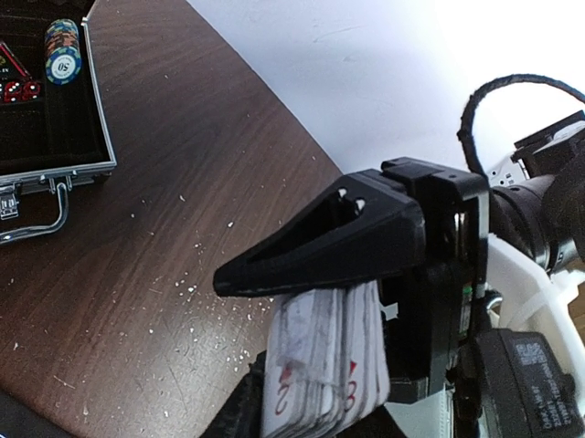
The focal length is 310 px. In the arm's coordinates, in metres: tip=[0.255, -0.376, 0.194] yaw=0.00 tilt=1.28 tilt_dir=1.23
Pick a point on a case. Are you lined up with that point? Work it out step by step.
Case: pixel (56, 145)
Where the gripper would land if lowered straight down: (304, 385)
Error right in the image ≈ -0.143 m
Error up in the image ≈ 0.162 m
Image right, in the arm's axes = (cos(yaw), sin(yaw)) = (cos(0.00), sin(0.00)) = (1.000, 0.000)
Image up, in the arm's axes = (-sin(yaw), cos(yaw)) = (0.000, 1.000)
Move = error right × image right + error up × image up = -0.143 × (1.000, 0.000) + 0.162 × (0.000, 1.000) = (-0.143, 0.162) m
Goal = tip + move = (0.255, -0.376) + (-0.143, 0.162) = (0.112, -0.214) m
Length of the move = √((-0.143)² + 0.162²) = 0.216 m
Lined up (within 0.02 m)? 0.216 ≥ 0.02, so no
